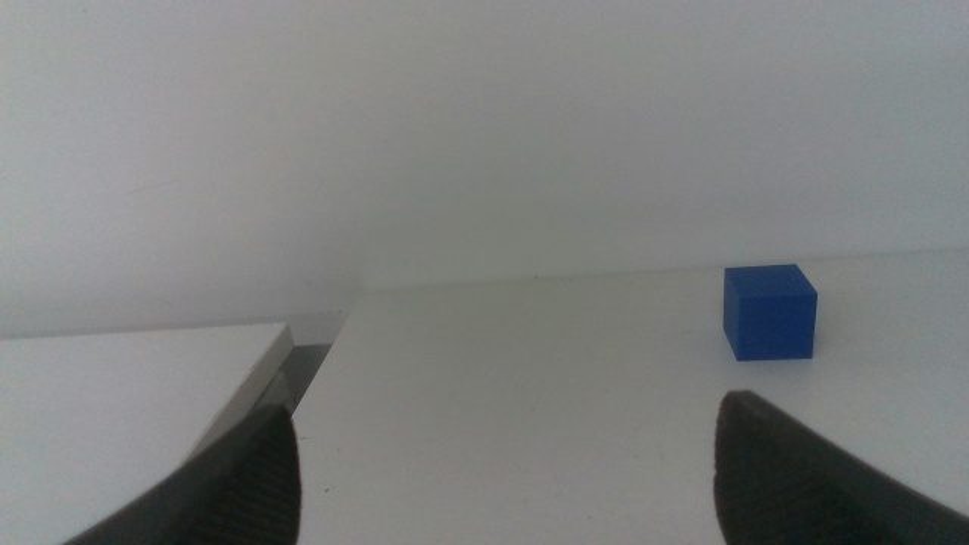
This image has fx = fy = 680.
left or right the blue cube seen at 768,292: Right
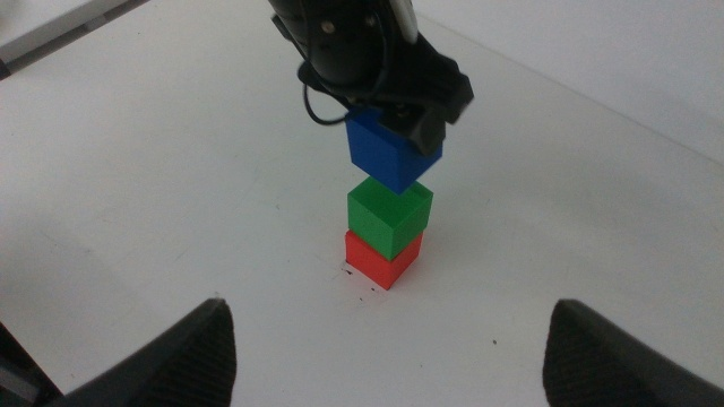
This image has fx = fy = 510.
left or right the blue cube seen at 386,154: Right
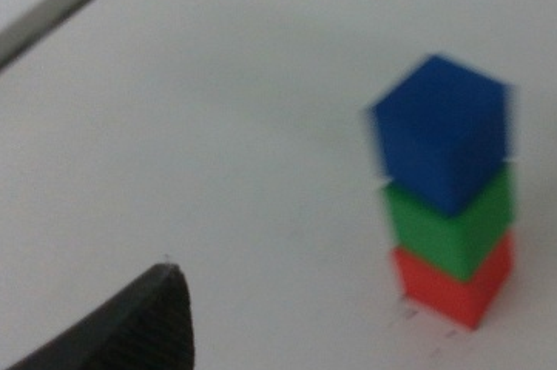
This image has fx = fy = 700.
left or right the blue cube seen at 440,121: Right
